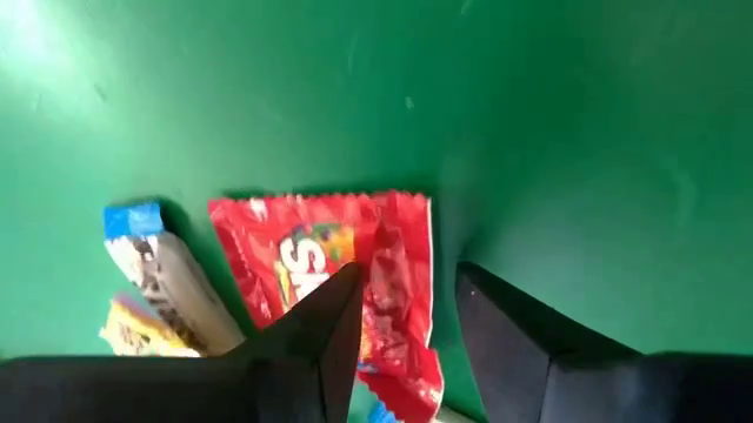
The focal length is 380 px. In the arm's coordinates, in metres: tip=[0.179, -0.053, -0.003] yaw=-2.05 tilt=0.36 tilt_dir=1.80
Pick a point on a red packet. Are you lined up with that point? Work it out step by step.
Red packet: pixel (313, 259)
Going straight down, the gripper lands at: (414, 281)
Offset right in the image ≈ -0.029 m
Offset up in the image ≈ 0.005 m
Image right, in the arm's axes = (cos(yaw), sin(yaw)) = (cos(-2.05), sin(-2.05)) = (-0.461, -0.887)
Image up, in the arm's axes = (-sin(yaw), cos(yaw)) = (0.887, -0.461)
Move = offset right × image right + offset up × image up = -0.029 × (-0.461, -0.887) + 0.005 × (0.887, -0.461) = (0.018, 0.023) m
Target = tip + move = (0.179, -0.053) + (0.018, 0.023) = (0.197, -0.030) m
Distance to move = √(0.018² + 0.023²) = 0.029 m
Lined up (within 0.02 m)? 0.029 ≥ 0.02, so no
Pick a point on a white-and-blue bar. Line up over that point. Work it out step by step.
White-and-blue bar: pixel (165, 276)
Going straight down, the gripper lands at: (414, 281)
Offset right in the image ≈ -0.090 m
Offset up in the image ≈ -0.016 m
Image right, in the arm's axes = (cos(yaw), sin(yaw)) = (cos(-2.05), sin(-2.05)) = (-0.461, -0.887)
Image up, in the arm's axes = (-sin(yaw), cos(yaw)) = (0.887, -0.461)
Move = offset right × image right + offset up × image up = -0.090 × (-0.461, -0.887) + (-0.016) × (0.887, -0.461) = (0.027, 0.087) m
Target = tip + move = (0.179, -0.053) + (0.027, 0.087) = (0.206, 0.034) m
Distance to move = √(0.027² + 0.087²) = 0.091 m
Lined up before moving (within 0.02 m)? 0.091 ≥ 0.02, so no
